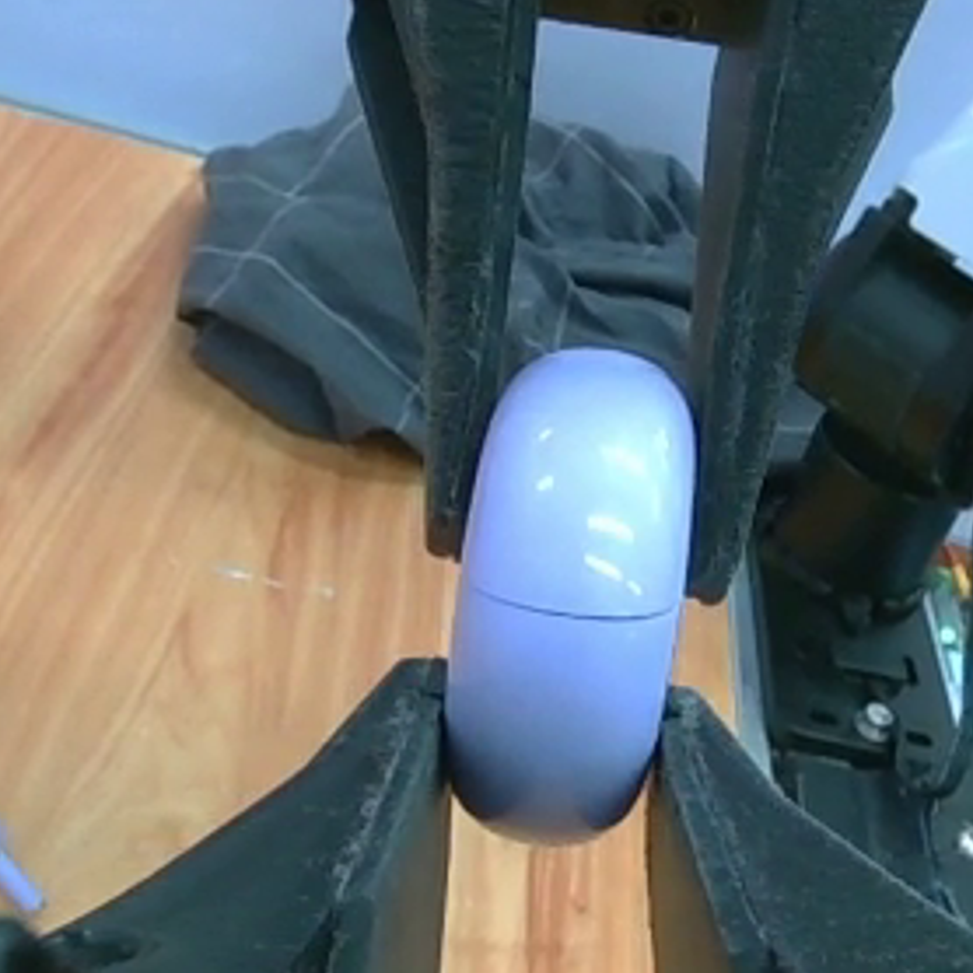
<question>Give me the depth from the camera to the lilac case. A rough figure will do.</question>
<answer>Looks like 5 inches.</answer>
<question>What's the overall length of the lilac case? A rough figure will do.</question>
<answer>I make the lilac case about 2 inches.</answer>
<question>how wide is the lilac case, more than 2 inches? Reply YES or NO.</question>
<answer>NO</answer>
